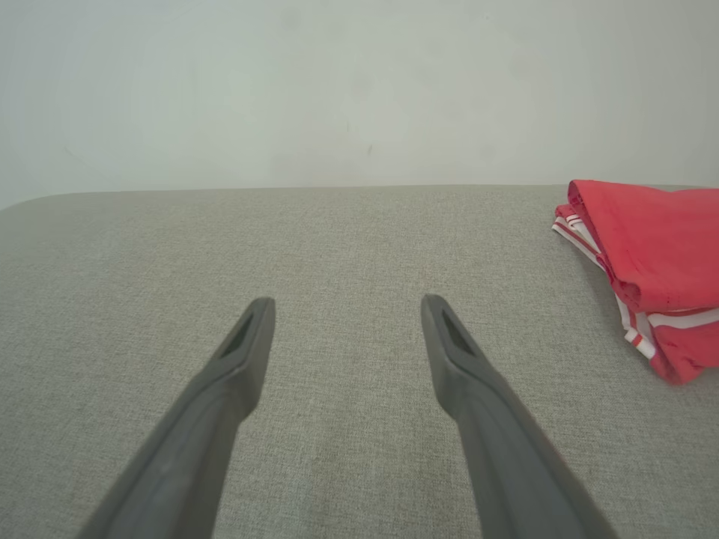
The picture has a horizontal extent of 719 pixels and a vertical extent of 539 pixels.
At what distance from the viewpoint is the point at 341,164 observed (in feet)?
2.075

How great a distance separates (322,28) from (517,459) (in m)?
0.605

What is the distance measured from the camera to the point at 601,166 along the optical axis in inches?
22.21

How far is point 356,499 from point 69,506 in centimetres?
15.5

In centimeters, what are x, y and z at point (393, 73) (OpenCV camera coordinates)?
(4.8, -28.1, 54.8)

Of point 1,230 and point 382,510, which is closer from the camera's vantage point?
point 382,510

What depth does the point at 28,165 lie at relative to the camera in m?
0.738

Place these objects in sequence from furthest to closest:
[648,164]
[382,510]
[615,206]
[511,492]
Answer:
[648,164], [615,206], [382,510], [511,492]

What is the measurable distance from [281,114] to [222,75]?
0.106 m

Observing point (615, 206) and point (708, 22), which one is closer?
point (615, 206)

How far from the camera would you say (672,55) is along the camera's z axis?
47.9cm

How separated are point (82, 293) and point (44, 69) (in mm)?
563

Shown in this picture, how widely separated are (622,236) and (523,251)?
73mm

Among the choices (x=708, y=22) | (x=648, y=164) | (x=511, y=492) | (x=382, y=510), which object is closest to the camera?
(x=511, y=492)

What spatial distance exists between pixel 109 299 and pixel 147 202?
219 millimetres

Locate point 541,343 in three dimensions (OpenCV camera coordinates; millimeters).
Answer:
(115, 47, 229)

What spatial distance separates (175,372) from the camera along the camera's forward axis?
0.237 metres

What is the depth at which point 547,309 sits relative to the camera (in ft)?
0.825

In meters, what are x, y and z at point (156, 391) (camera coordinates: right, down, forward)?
(-0.129, 0.078, 0.227)

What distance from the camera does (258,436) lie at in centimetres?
19.9

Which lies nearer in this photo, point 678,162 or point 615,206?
point 615,206

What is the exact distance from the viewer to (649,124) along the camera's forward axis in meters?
0.525

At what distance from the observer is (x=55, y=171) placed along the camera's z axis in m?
0.737
